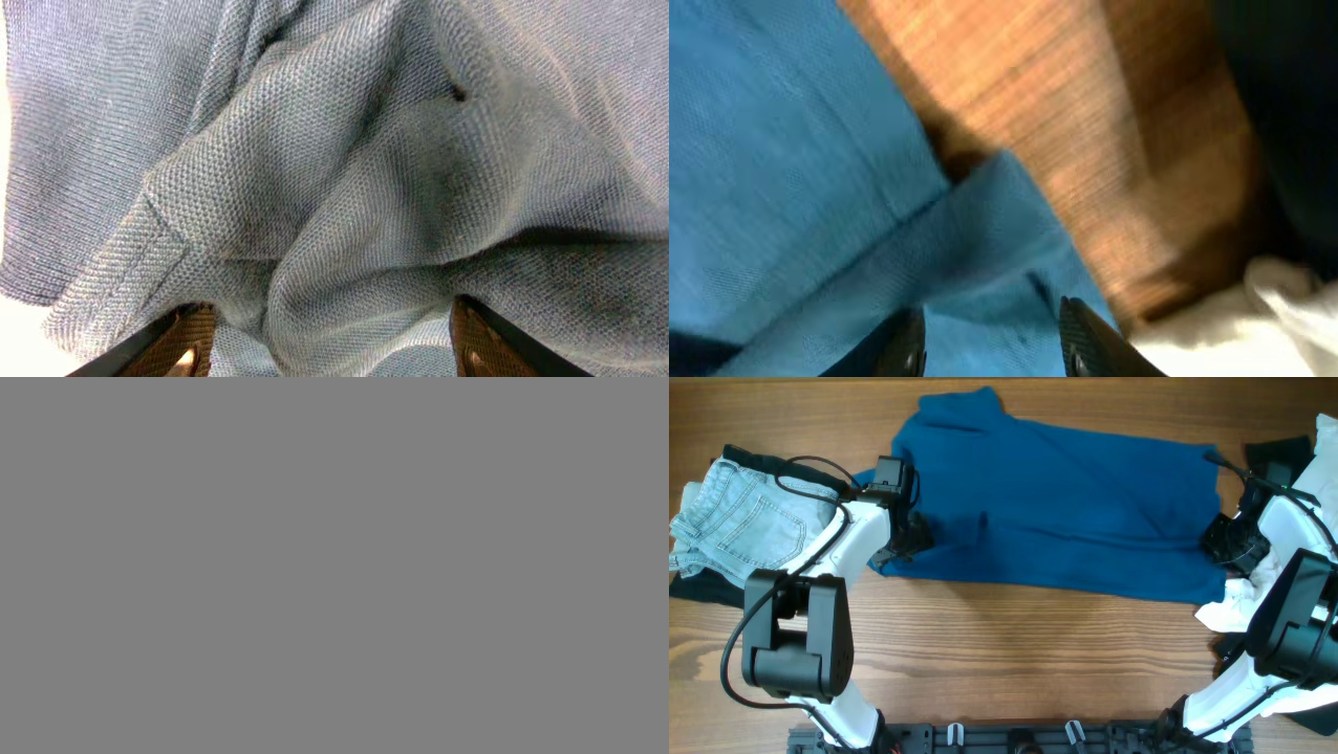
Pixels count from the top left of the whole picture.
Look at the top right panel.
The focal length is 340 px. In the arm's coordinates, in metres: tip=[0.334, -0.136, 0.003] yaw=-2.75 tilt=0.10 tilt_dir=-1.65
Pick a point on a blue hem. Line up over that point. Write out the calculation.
Blue hem: pixel (826, 188)
Going straight down, the gripper lands at: (998, 290)
Gap right in the image: about -0.048 m
Gap up in the image: about 0.033 m
Image right, in the arm's axes = (cos(yaw), sin(yaw)) = (cos(-2.75), sin(-2.75)) = (-0.924, -0.382)
Image up, in the arm's axes = (-sin(yaw), cos(yaw)) = (0.382, -0.924)
Move = gap right * image right + gap up * image up = -0.048 * (-0.924, -0.382) + 0.033 * (0.382, -0.924) = (0.057, -0.012) m
New position = tip + move = (0.334, -0.136) + (0.057, -0.012) = (0.391, -0.148) m
Length of the move = sqrt(0.057^2 + (-0.012)^2) = 0.058 m
Lined up before the move (within 0.02 m)? 0.058 >= 0.02, so no
